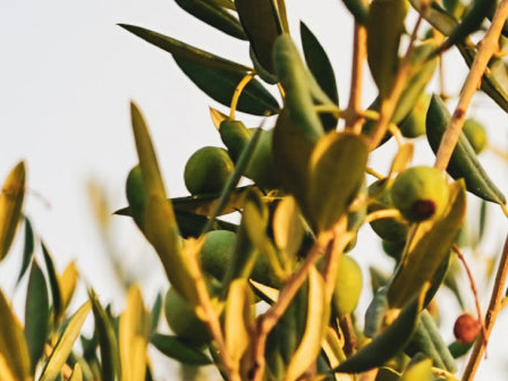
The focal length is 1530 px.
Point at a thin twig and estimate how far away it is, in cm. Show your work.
Position in the image: (474, 293)
Edges: (455, 244), (485, 349)
Size in the image = sqrt((485 - 455)^2 + (349 - 244)^2) = 109 px
Physical size: about 3.6 cm
Depth = focal length * physical size / size in the image = 1530 * 3.6 / 109 = 50.5 cm
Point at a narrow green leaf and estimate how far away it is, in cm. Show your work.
Position in the image: (160, 212)
Edges: (133, 103), (187, 298)
Size in the image = sqrt((187 - 133)^2 + (298 - 103)^2) = 202 px
Physical size: about 5.3 cm
Depth = focal length * physical size / size in the image = 1530 * 5.3 / 202 = 40.1 cm
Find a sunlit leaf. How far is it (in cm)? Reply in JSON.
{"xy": [107, 356], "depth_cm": 42.5}
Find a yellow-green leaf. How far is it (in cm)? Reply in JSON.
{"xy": [310, 331], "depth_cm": 41.2}
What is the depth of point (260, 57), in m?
0.536
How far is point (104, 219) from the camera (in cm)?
56.8
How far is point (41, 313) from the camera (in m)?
0.492
